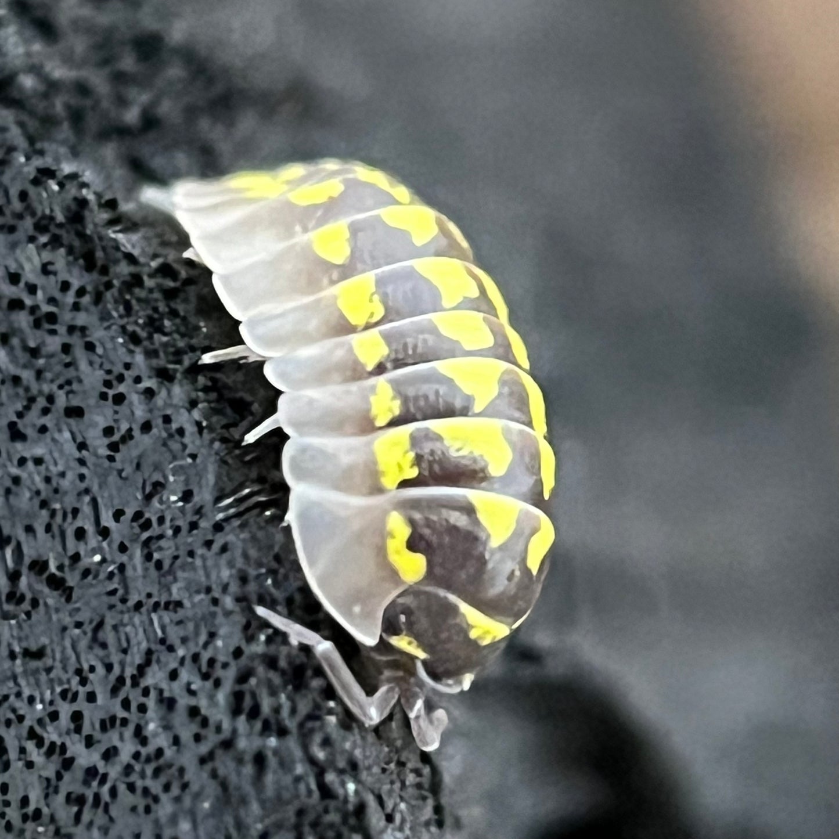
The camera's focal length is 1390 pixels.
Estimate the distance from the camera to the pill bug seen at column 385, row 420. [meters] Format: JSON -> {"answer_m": 0.031}
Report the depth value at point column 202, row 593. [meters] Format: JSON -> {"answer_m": 0.030}
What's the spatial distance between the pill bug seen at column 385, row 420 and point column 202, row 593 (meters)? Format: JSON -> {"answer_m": 0.006}
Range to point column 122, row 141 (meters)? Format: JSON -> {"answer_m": 0.035}
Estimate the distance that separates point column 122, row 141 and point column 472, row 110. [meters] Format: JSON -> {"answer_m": 0.010}
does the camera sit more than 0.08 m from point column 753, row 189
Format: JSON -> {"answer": false}
